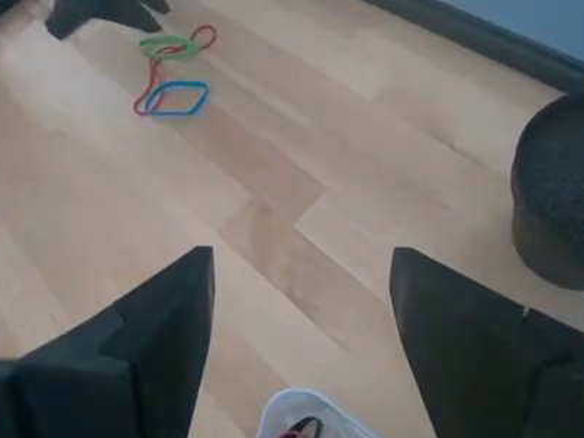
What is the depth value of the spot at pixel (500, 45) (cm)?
approximately 43.0 centimetres
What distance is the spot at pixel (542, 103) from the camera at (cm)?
approximately 41.1 centimetres
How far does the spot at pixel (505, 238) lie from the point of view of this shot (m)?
approximately 0.367 metres
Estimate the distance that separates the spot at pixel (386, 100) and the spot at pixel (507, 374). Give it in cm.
approximately 39.7 centimetres
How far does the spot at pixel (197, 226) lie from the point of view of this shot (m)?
approximately 0.411 metres
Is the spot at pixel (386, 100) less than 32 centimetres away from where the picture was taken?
no
